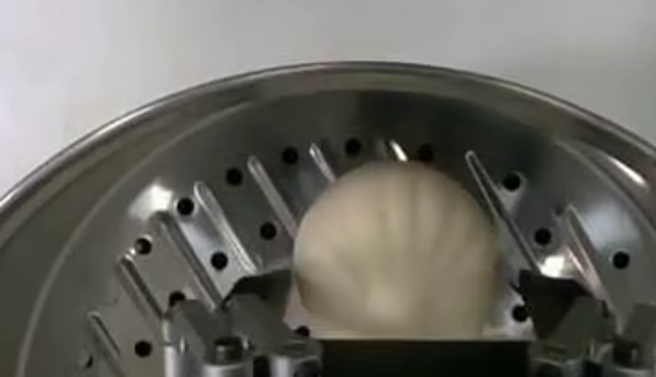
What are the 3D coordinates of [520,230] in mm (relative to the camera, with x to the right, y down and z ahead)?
(76, 16, 237)

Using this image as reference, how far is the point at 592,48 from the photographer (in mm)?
359

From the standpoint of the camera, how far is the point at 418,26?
14.42 inches

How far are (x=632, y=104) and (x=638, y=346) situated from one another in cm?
25.3

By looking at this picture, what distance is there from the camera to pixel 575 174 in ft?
0.747

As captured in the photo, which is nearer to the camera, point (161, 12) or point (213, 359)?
point (213, 359)

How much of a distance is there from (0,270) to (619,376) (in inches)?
7.46

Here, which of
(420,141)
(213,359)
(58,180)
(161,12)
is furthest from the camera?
(161,12)

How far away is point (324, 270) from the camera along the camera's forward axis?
9.17 inches

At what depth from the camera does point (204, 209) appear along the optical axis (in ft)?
0.805

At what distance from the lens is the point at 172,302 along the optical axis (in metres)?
0.254

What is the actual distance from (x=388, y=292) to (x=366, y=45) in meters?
0.192

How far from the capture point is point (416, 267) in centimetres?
22.7

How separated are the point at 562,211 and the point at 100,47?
0.288m

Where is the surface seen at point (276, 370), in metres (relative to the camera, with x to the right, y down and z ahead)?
(-0.012, 0.044, 0.152)

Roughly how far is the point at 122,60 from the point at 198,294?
18.9 centimetres

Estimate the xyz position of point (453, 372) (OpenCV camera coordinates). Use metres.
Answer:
(0.032, 0.046, 0.154)

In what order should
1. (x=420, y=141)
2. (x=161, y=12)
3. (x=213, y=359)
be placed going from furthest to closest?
1. (x=161, y=12)
2. (x=420, y=141)
3. (x=213, y=359)

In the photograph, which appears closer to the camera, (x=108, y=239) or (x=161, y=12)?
(x=108, y=239)

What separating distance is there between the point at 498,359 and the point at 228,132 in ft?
0.434

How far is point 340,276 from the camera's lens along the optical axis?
0.231 m

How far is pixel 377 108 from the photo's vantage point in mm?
231

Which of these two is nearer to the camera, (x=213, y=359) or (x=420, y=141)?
(x=213, y=359)
